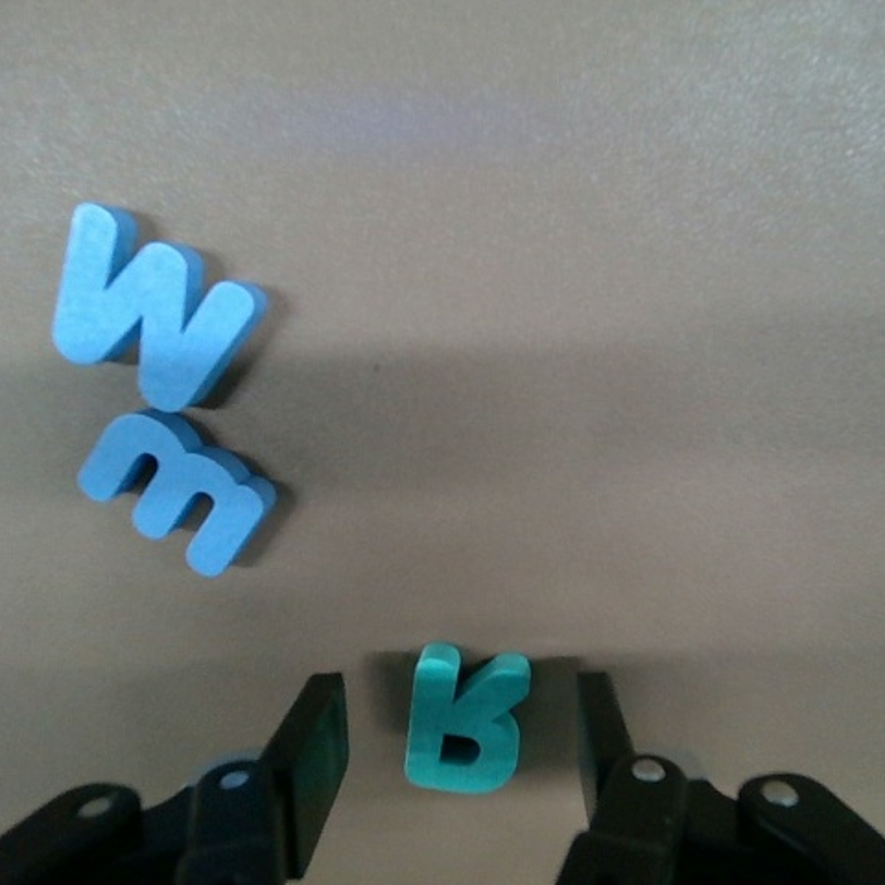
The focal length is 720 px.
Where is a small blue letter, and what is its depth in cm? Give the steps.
Position in the image: (463, 738)
Edge pixels: (411, 713), (517, 727)
Apparent span = sqrt((517 - 411)^2 + (727 - 713)^2) = 107 px
True span: about 2.4 cm
Distance = focal length * true span / apparent span = 720 * 2.4 / 107 = 16.1 cm
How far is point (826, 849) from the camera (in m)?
0.094
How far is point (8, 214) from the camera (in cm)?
14.5
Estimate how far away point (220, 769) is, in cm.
11.5
